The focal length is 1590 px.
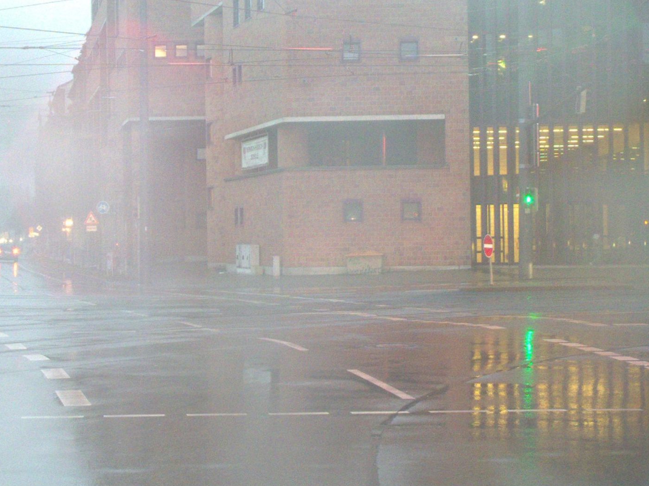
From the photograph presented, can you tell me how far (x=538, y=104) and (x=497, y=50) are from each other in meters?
8.75

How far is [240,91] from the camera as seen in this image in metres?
77.2

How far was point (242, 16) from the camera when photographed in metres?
76.7

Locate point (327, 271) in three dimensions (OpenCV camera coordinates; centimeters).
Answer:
(11, 118, 6634)

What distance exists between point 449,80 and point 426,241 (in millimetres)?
6682

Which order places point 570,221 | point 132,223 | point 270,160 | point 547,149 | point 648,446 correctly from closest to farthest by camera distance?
point 648,446 < point 547,149 < point 570,221 < point 270,160 < point 132,223

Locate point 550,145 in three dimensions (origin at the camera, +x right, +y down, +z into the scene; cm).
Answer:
(815, -352, 5786)

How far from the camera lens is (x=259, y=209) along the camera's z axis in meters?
73.6

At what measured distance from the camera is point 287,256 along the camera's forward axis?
66.9m

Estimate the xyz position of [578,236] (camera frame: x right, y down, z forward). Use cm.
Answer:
(1024, -25, 6446)

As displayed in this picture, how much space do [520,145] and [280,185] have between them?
10737 millimetres

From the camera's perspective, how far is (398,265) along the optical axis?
6621 cm

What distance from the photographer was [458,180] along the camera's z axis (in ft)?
217

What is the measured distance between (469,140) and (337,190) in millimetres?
5829

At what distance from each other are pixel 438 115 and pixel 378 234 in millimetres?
5522

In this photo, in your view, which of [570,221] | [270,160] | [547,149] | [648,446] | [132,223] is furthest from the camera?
[132,223]

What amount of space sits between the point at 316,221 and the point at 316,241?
83cm

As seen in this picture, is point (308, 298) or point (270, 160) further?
point (270, 160)

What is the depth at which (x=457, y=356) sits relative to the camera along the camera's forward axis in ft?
217

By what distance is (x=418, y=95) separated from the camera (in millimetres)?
66193

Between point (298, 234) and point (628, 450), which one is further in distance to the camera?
point (298, 234)

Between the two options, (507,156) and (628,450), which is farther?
(507,156)

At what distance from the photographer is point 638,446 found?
138 feet
